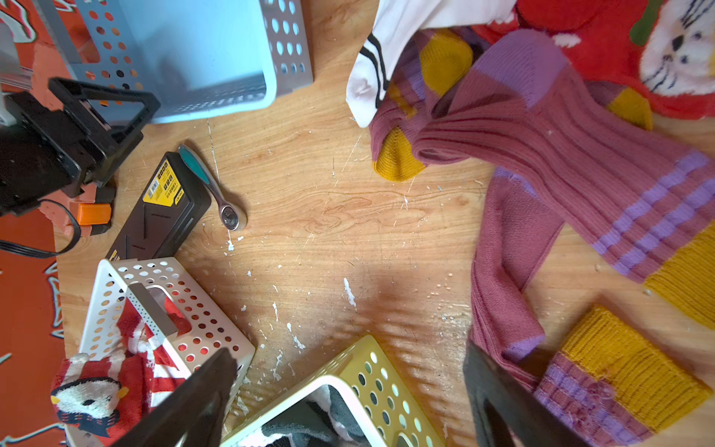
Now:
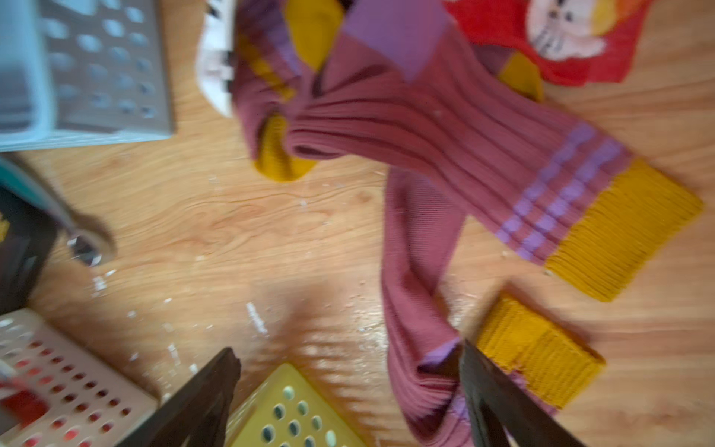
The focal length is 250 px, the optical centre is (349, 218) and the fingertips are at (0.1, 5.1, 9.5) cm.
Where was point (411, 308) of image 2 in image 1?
[501, 298]
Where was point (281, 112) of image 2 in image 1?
[402, 126]
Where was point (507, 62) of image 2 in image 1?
[617, 95]
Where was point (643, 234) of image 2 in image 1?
out of view
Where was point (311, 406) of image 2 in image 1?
[390, 375]
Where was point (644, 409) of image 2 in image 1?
out of view
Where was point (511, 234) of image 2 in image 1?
[608, 247]
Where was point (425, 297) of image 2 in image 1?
[514, 290]
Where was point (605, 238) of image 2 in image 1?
out of view
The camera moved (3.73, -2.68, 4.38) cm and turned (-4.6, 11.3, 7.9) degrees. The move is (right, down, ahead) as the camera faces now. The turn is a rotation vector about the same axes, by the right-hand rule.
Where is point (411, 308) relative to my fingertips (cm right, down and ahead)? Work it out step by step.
Match in image 1: (501, 298)
Lens distortion: small
With the camera's turn undone = (501, 298) rotated by (4.6, -11.3, -7.9) degrees = (445, 254)
Disparity in y = 254 - 308 = -54 px
Pixels from centre = 254 - 218 = 36 px
Depth = (focal length × move down - pixels from centre × move ahead) / disparity = (250 × (-2.68) - 36 × 4.38) / (-54) = (-670 - 157.68) / (-54) = -827.68 / (-54) = 15.3 cm
Right of the camera ≈ 3.8 cm
Down from the camera ≈ 5.2 cm
From the fingertips = (right, down, depth) - fingertips = (3.8, 5.2, 15.3) - (0.1, 5.1, 9.5) = (3.7, 0.1, 5.8) cm
Between the fingers? no
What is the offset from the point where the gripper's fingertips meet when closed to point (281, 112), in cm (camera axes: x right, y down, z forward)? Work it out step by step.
Match in image 1: (402, 126)
Lens distortion: small
With the camera's turn undone = (402, 126) rotated by (4.6, -11.3, -7.9) degrees = (338, 101)
Disparity in x = 338 - 281 = 57 px
Pixels from centre = 338 - 349 = -11 px
Depth = (focal length × move right - pixels from centre × move ahead) / disparity = (250 × 3.73 - (-11) × 4.38) / 57 = (932.5 - (-48.18)) / 57 = 980.68 / 57 = 17.2 cm
Right of the camera ≈ -4.7 cm
Down from the camera ≈ -6.8 cm
From the fingertips = (right, down, depth) - fingertips = (-4.7, -6.8, 17.2) - (0.1, 5.1, 9.5) = (-4.8, -11.9, 7.7) cm
Between the fingers? no
